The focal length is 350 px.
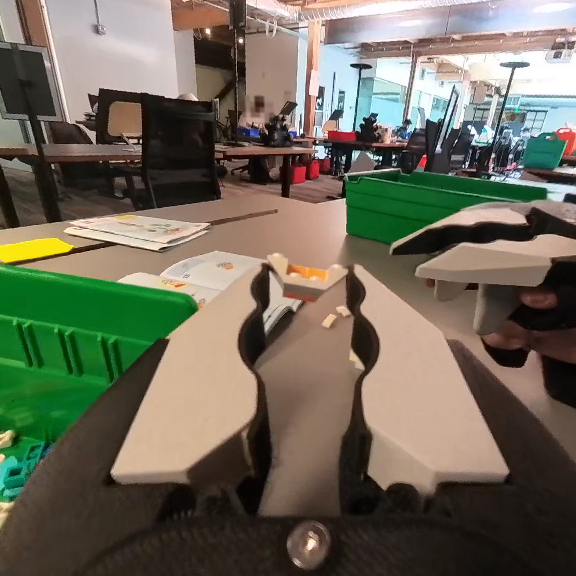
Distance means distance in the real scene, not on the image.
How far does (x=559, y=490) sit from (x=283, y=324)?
0.957 feet

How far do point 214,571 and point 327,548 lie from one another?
0.051 ft

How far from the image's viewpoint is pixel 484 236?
208 mm

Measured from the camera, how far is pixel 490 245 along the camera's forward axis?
17.4 centimetres

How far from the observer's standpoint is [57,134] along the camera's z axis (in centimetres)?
438.7

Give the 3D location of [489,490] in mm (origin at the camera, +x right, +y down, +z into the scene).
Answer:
(35, 35, 57)

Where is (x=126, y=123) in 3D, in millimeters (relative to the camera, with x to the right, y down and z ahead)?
(-1077, -1103, 2560)

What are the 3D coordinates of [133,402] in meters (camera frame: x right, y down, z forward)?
(-0.032, 0.025, 0.078)

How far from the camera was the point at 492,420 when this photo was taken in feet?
0.23

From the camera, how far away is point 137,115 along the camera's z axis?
257.8 cm

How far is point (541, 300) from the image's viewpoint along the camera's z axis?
0.18 m

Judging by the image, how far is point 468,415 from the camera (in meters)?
0.07

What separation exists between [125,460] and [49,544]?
0.01 meters

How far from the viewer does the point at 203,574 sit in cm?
4.6

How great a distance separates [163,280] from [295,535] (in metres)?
0.35

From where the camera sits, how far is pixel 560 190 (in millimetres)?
2105
